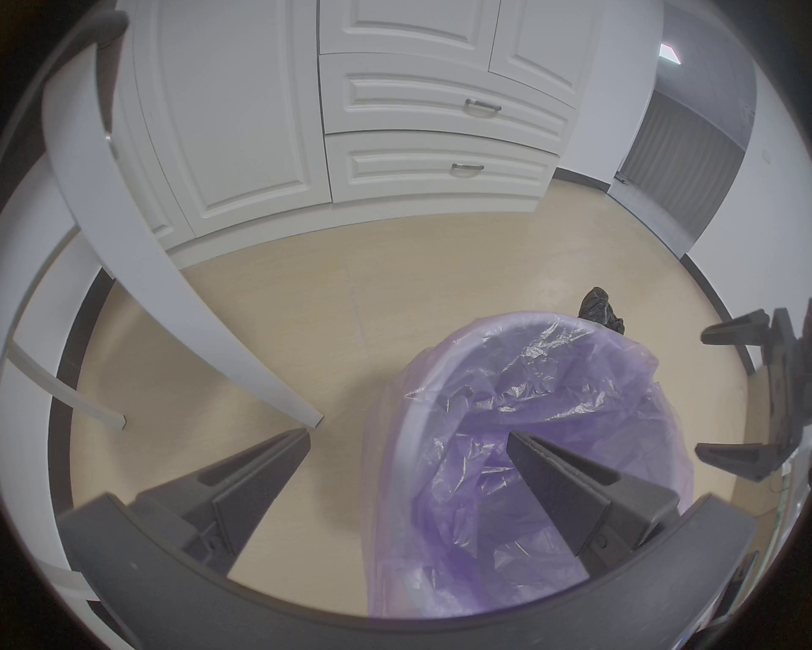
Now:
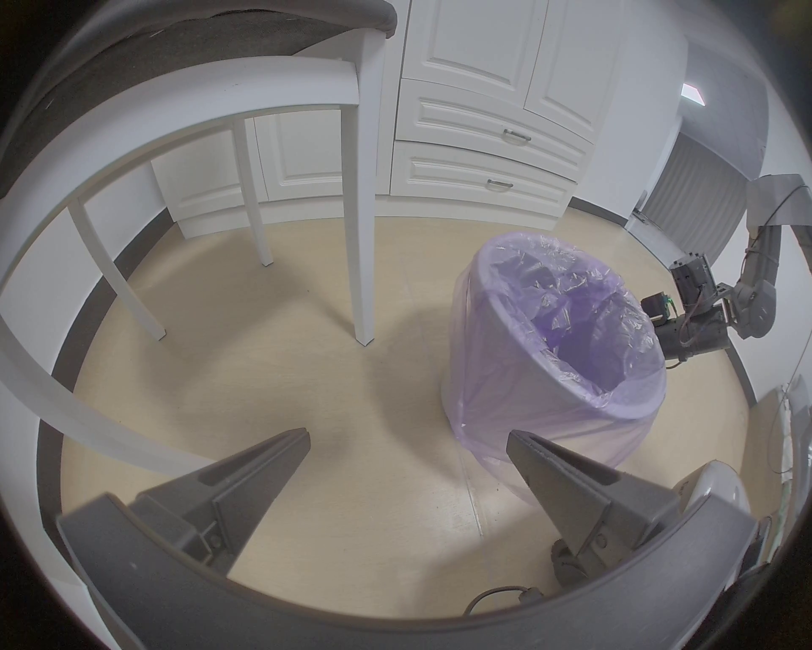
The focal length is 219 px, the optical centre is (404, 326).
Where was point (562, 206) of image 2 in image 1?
[543, 184]
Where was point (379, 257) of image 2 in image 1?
[325, 292]
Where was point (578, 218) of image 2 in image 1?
[560, 190]
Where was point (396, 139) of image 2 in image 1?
[326, 133]
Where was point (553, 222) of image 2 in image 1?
[534, 203]
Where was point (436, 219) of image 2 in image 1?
[395, 220]
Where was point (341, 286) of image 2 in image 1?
[281, 344]
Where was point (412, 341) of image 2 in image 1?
[368, 414]
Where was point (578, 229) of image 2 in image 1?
[562, 204]
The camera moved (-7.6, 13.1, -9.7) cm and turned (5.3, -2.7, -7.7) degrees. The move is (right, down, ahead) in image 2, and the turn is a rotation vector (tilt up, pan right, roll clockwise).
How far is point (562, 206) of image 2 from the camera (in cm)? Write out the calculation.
Match in image 1: (543, 184)
Lens distortion: too large to triangulate
Depth ~ 77.1 cm
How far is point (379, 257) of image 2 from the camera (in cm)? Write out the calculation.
Match in image 1: (325, 292)
Lens distortion: small
Corrected for the turn = (325, 292) rotated by (-5.3, 2.7, 7.7) degrees = (341, 304)
Shift in y = 304 - 257 = 47 px
Pixels from centre = 304 - 326 = -22 px
Depth = (focal length * move down - pixels from centre * move ahead) / shift = (219 * 13.1 - (-22) * (-9.7)) / 47 = (2868.9 - 213.4) / 47 = 2655.5 / 47 = 56.5 cm
